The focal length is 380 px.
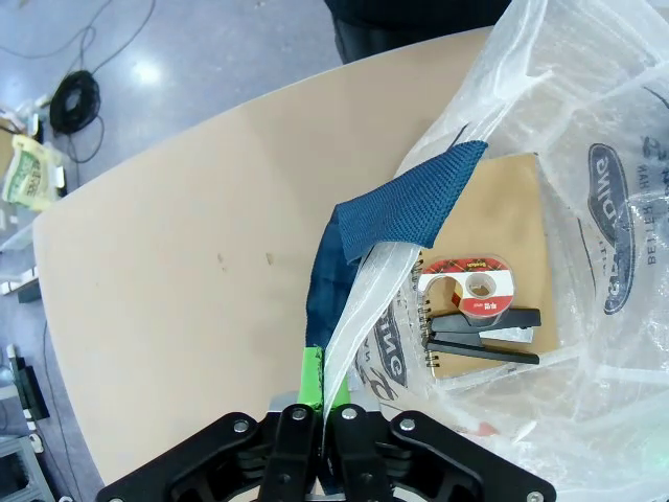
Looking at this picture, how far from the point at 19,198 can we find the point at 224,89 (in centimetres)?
102.7

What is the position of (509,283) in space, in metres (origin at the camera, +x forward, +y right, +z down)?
(0.298, 0.156, 0.021)

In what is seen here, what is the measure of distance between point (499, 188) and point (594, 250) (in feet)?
0.40

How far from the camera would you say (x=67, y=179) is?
1553mm

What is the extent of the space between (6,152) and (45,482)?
6.048 ft

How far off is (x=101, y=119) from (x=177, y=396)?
5.508 ft

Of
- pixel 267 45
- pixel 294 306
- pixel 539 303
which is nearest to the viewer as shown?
pixel 539 303

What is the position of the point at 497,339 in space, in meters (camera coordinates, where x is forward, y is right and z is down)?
(0.317, 0.155, 0.073)

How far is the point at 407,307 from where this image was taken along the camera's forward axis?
0.33 metres

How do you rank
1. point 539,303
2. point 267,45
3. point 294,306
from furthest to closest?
point 267,45, point 294,306, point 539,303

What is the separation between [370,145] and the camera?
40.6cm

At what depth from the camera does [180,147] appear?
0.44 m

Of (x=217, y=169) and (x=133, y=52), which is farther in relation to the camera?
(x=133, y=52)

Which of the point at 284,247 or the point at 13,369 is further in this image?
the point at 13,369

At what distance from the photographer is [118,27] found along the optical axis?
1569 mm

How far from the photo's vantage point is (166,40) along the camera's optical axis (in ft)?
4.95

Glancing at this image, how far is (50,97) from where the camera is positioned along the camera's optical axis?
160.9 centimetres

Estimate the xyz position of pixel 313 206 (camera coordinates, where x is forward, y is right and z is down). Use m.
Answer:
(0.411, -0.015, -0.057)

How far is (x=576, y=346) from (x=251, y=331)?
0.35 metres

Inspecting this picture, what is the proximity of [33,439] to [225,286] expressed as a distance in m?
2.19

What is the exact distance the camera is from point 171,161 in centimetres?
43.9

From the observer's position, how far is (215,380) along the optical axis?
1.366ft

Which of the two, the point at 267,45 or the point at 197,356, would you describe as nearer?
the point at 197,356
